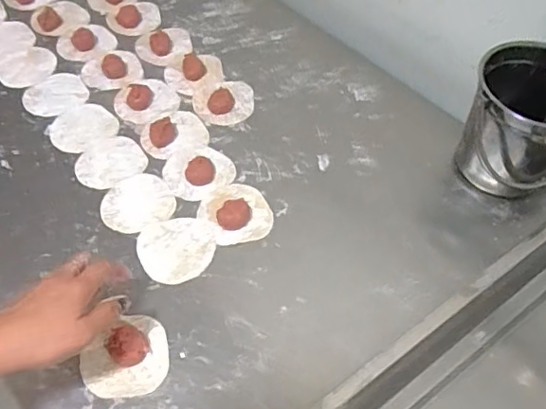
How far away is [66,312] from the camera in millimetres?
429

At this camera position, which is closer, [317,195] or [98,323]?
[98,323]

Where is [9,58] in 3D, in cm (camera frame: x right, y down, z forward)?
(-37.9, -21.1, 77.6)

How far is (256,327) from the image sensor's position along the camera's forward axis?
0.538 metres

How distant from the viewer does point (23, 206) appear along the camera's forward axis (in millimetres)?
625

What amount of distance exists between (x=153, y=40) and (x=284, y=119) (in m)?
0.233

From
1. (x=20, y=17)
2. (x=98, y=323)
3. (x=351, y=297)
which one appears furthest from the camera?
(x=20, y=17)

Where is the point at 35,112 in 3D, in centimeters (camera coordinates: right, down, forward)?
(-31.5, -12.2, 71.3)

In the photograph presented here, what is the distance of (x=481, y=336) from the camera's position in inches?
20.71

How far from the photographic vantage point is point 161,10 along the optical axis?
2.766 feet

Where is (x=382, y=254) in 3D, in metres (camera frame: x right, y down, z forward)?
(0.121, 0.055, 0.597)

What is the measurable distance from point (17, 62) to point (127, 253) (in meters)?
0.380

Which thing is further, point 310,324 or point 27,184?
point 27,184

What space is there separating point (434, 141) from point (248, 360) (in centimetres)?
36.9

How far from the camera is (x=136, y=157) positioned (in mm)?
669

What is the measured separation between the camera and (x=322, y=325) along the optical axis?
544mm

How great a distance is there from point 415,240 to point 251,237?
0.186 meters

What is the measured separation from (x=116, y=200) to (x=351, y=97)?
0.340m

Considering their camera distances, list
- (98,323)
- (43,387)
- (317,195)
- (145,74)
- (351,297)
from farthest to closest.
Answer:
1. (145,74)
2. (317,195)
3. (351,297)
4. (43,387)
5. (98,323)

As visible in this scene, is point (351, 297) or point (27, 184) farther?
point (27, 184)

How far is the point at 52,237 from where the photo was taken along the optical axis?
59.2 cm

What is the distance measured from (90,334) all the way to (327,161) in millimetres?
353

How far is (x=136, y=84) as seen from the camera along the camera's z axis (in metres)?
0.737
